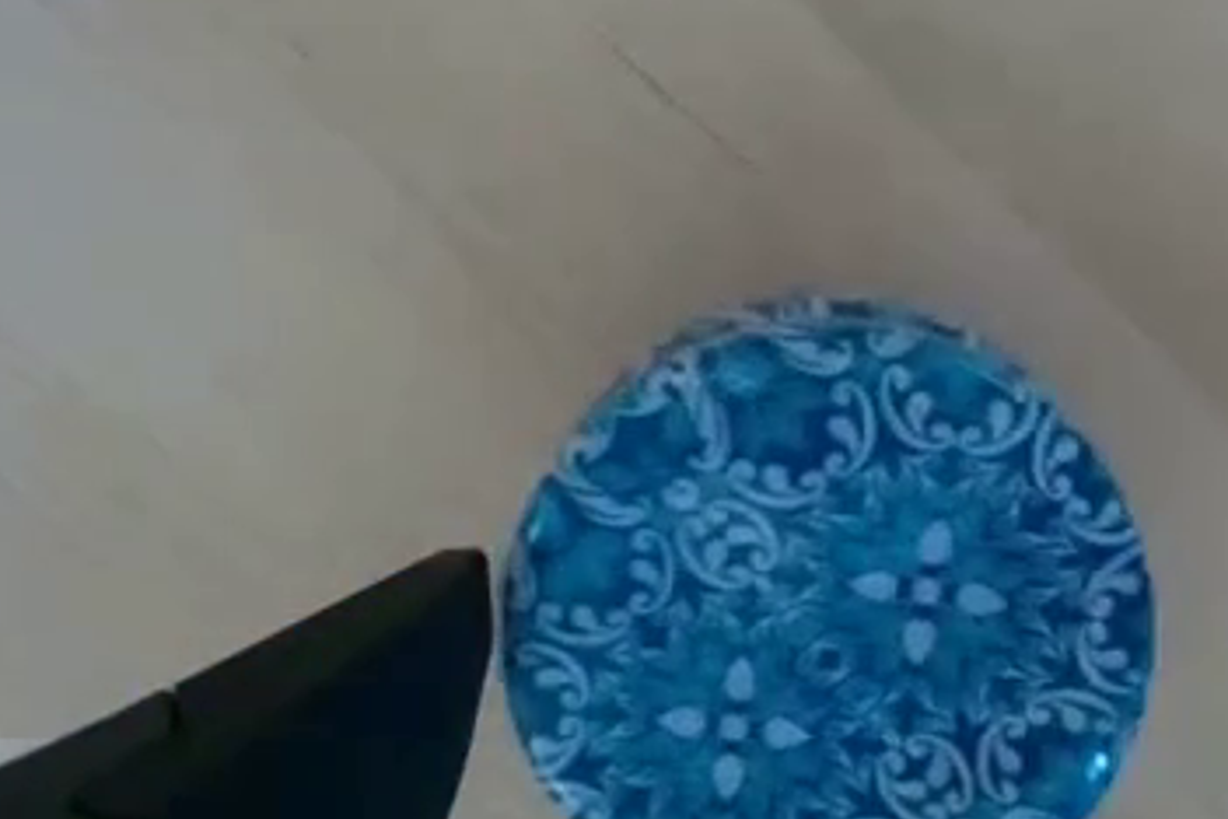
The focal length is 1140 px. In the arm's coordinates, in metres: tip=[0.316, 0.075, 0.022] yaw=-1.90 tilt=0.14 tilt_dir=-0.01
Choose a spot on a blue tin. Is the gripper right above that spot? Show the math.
Blue tin: pixel (837, 607)
Going straight down, the gripper lands at: (888, 604)
Gap right in the picture ≈ -0.005 m
Gap up in the picture ≈ 0.002 m
Picture right, in the arm's axes = (cos(yaw), sin(yaw)) = (cos(-1.90), sin(-1.90)) = (-0.323, -0.946)
Picture up, in the arm's axes = (-sin(yaw), cos(yaw)) = (0.946, -0.323)
Move = gap right × picture right + gap up × picture up = -0.005 × (-0.323, -0.946) + 0.002 × (0.946, -0.323) = (0.004, 0.004) m
New position = tip + move = (0.316, 0.075) + (0.004, 0.004) = (0.320, 0.079) m
Distance to move = √(0.004² + 0.004²) = 0.006 m
Lined up (within 0.02 m)? 0.006 < 0.02, so yes
